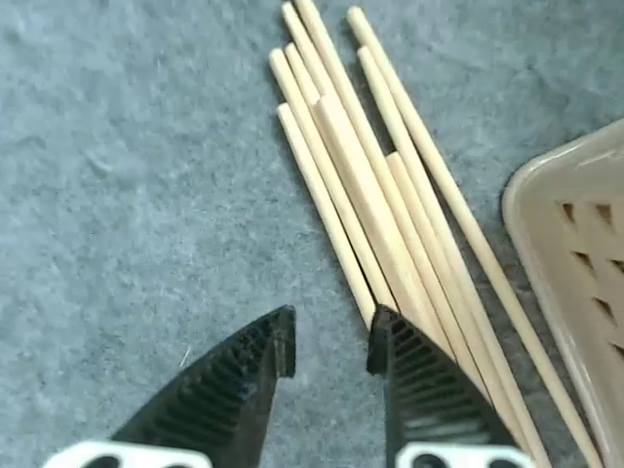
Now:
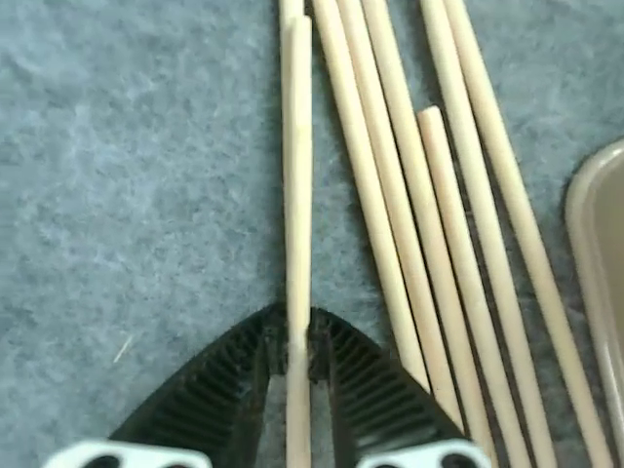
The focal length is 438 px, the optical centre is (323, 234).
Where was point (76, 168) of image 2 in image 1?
[141, 230]
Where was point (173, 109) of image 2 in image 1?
[203, 181]
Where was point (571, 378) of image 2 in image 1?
[529, 344]
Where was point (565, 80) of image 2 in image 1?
[485, 120]
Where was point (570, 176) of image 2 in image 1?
[502, 189]
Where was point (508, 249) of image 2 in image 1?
[462, 249]
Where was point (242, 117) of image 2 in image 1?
[252, 180]
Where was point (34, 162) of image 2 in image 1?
[112, 231]
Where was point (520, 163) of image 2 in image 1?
[460, 184]
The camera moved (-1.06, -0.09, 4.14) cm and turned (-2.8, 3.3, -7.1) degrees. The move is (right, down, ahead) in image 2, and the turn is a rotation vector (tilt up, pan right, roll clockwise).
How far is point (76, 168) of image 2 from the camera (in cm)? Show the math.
In image 1: (141, 230)
Lens distortion: small
Without the rotation = (141, 230) rotated by (2.8, -3.3, 7.1) degrees = (113, 183)
Parallax in x = 113 − 76 = 37 px
Pixels from centre = 113 − 323 = -210 px
Depth = (focal length × move right − pixels from centre × move ahead) / parallax = (438 × (-1.06) − (-210) × 4.14) / 37 = (-464.28 − (-869.4)) / 37 = 405.12 / 37 = 10.9 cm
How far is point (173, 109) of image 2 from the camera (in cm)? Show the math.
In image 1: (203, 181)
Lens distortion: small
Without the rotation = (203, 181) rotated by (2.8, -3.3, 7.1) degrees = (183, 142)
Parallax in y = 142 − 109 = 33 px
Pixels from centre = 142 − 234 = -92 px
Depth = (focal length × move down − pixels from centre × move ahead) / parallax = (438 × (-0.09) − (-92) × 4.14) / 33 = (-39.42 − (-380.88)) / 33 = 341.46 / 33 = 10.3 cm
